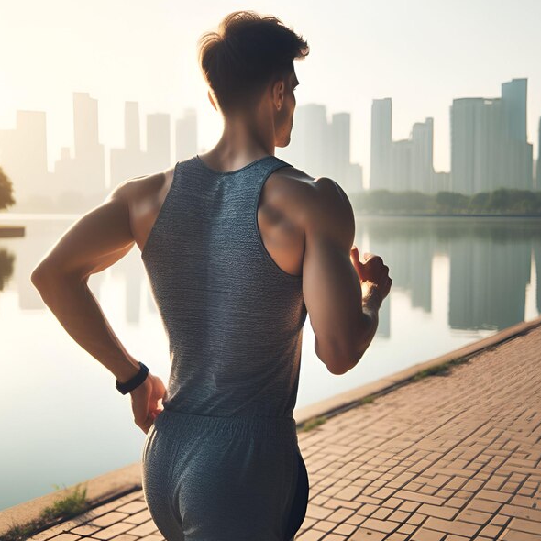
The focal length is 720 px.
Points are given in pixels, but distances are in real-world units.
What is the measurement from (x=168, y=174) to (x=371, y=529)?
121 inches

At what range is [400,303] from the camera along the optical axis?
1805 centimetres

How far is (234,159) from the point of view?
142 cm

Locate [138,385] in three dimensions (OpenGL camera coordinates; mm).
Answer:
(-308, -267, -1681)

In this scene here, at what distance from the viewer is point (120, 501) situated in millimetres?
4432

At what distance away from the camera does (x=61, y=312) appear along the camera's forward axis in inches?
62.5

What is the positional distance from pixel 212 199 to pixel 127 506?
3.41 metres

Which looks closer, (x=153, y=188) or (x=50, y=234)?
(x=153, y=188)

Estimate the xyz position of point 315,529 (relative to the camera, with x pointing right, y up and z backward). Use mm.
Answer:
(251, -1430, -4000)

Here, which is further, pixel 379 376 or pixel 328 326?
pixel 379 376

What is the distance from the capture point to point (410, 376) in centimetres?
808

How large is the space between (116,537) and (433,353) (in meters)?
8.36

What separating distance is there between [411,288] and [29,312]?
11.2 meters

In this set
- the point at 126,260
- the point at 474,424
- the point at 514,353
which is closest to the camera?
the point at 474,424

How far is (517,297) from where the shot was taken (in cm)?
1921

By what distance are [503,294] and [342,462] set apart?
1585 cm

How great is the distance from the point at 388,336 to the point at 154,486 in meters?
11.8

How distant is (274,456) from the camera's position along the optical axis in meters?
1.38

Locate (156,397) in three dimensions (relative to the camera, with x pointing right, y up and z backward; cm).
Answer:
(-27, -30, -171)

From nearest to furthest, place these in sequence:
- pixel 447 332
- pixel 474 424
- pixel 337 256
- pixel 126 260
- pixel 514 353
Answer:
pixel 337 256, pixel 474 424, pixel 514 353, pixel 447 332, pixel 126 260

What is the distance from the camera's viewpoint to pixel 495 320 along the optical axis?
50.4ft

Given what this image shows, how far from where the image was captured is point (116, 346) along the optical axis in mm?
1669

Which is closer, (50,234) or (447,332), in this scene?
(447,332)
